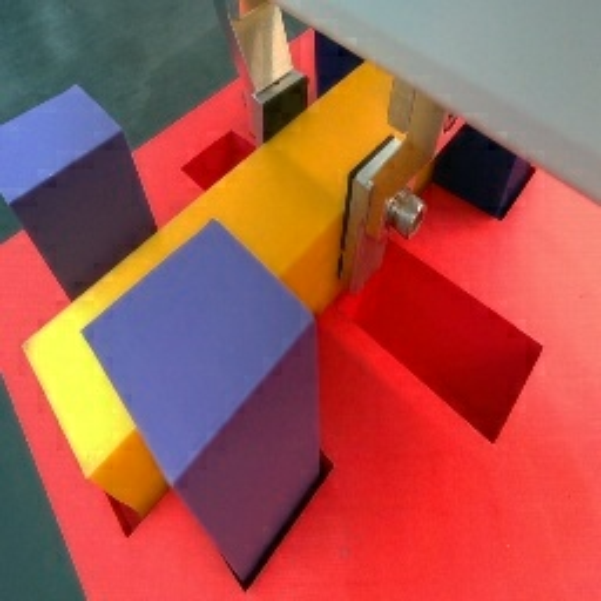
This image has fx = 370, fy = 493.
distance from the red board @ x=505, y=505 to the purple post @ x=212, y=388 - 8.2 centimeters
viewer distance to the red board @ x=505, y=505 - 9.5 centimeters
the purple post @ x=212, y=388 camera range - 6.0 centimeters
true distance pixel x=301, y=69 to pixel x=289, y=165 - 12.4 centimeters
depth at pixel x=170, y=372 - 6.2 centimeters
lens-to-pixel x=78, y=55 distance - 27.3 centimeters
